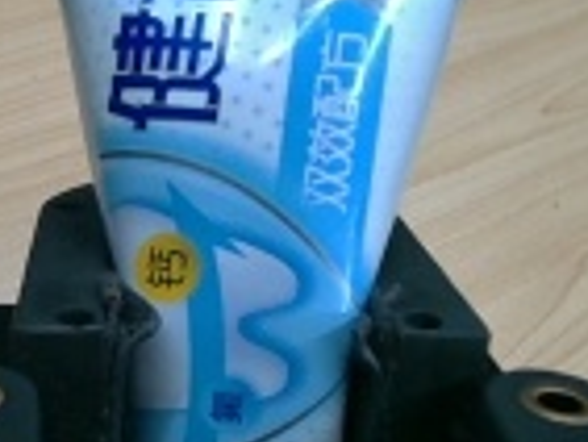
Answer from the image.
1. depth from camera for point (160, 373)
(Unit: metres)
~0.083 metres.
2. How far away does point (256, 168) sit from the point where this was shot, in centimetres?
~8.1 centimetres.
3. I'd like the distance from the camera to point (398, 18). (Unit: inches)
~3.2 inches.
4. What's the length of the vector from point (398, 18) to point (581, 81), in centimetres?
~36.6 centimetres.
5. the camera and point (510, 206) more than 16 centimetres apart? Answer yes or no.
Yes.
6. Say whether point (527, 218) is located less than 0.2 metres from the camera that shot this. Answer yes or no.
No.
